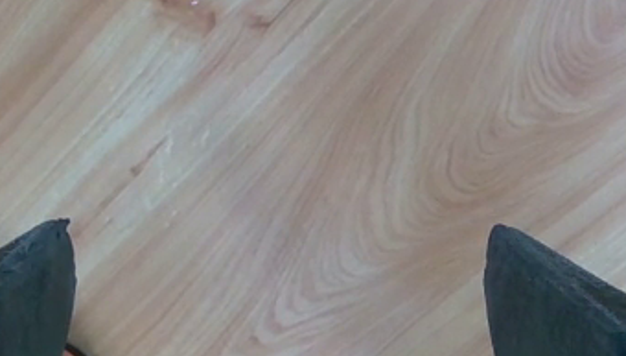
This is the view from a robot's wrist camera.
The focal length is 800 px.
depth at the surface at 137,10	12.1 inches
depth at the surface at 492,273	5.8 inches
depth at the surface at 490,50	11.3 inches
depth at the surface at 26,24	12.5 inches
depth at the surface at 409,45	11.5 inches
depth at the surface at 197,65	12.1 inches
